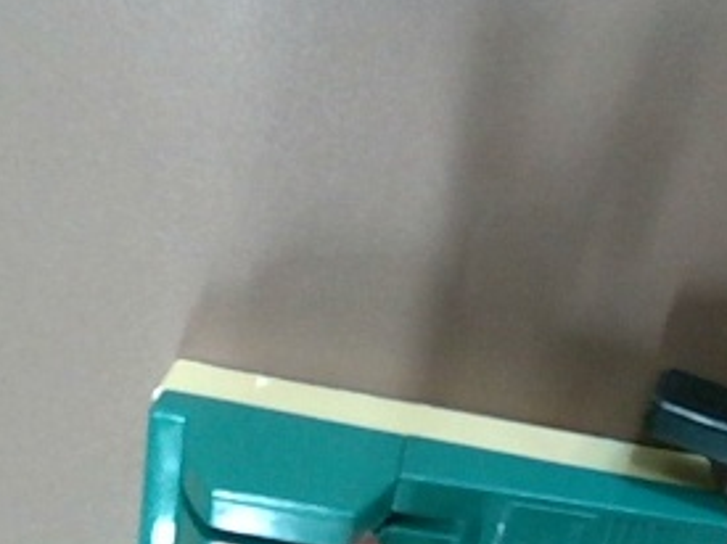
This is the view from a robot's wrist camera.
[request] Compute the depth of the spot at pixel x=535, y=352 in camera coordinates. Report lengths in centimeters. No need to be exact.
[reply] 22 cm
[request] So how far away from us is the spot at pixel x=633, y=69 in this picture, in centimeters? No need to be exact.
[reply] 20 cm
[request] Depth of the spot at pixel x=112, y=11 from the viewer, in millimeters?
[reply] 203 mm
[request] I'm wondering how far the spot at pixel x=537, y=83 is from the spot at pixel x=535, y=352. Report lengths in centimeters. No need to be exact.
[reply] 6 cm
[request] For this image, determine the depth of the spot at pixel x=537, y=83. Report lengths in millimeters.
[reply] 199 mm
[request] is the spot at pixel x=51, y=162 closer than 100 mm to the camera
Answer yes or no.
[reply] no
